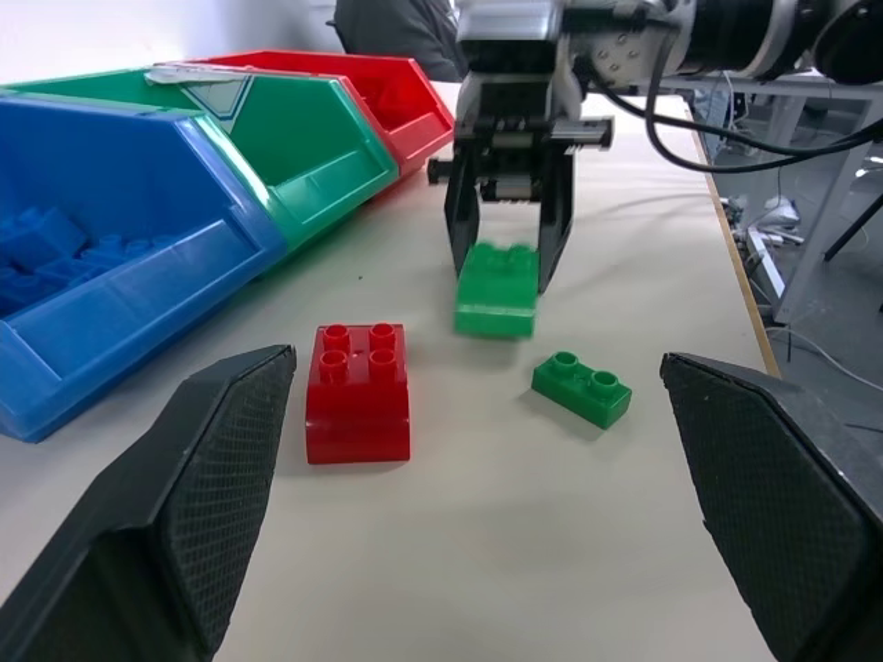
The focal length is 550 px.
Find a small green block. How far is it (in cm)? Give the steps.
Location: (593, 393)
Opposite edges: (540, 365), (625, 411)
Size in the image = sqrt((625 - 540)^2 + (411 - 365)^2) = 97 px
True size ≈ 3.4 cm
Distance = focal length * true size / size in the image = 550 * 3.4 / 97 = 19.3 cm
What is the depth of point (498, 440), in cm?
18.0
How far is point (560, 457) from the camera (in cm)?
17.4
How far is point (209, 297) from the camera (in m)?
0.200
